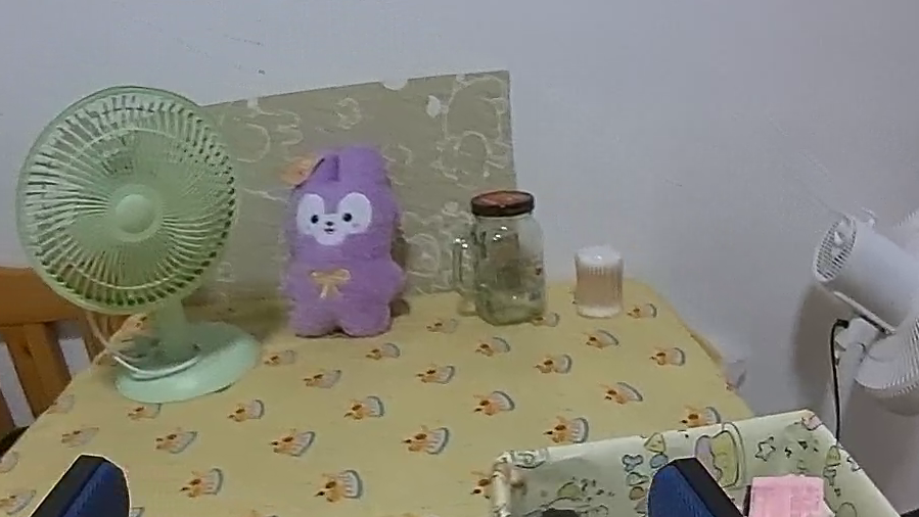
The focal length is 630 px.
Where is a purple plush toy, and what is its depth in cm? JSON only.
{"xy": [342, 278], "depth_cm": 71.4}
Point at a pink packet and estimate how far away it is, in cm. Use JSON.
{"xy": [786, 505], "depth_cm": 24.8}
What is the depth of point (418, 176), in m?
0.786
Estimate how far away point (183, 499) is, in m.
0.471
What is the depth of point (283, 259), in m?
0.833
